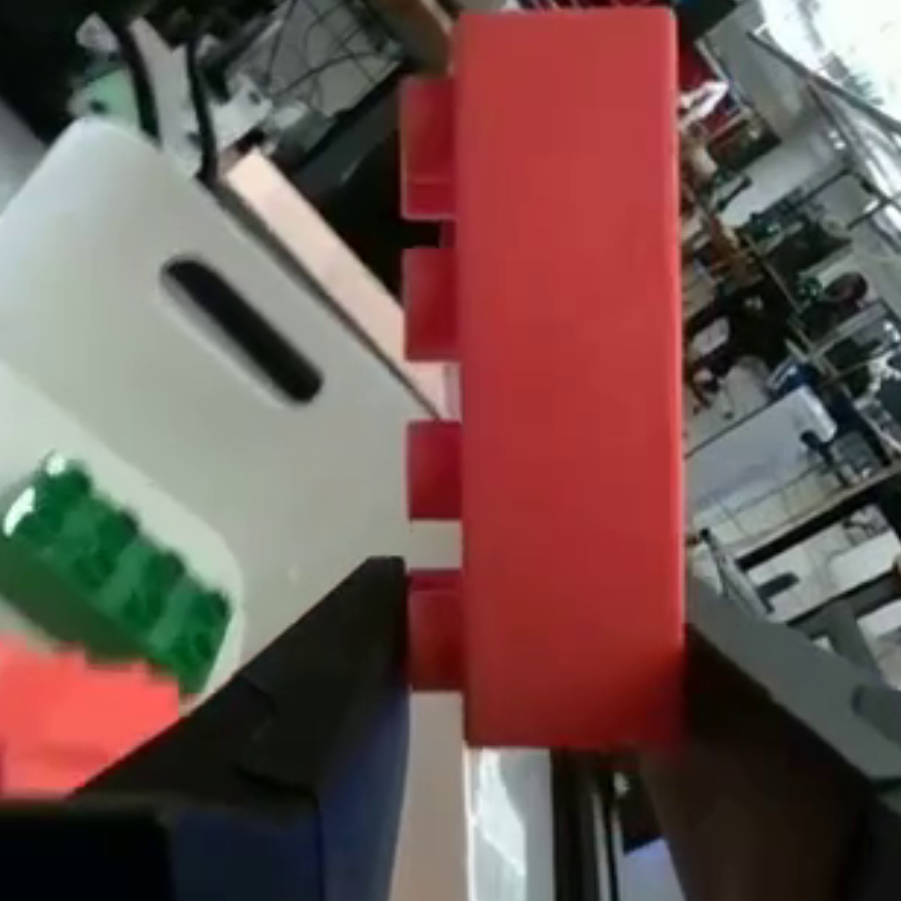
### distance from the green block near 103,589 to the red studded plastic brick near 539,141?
18 cm

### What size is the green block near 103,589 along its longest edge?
6 cm

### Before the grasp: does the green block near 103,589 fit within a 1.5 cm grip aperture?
No

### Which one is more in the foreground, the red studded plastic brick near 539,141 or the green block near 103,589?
The red studded plastic brick

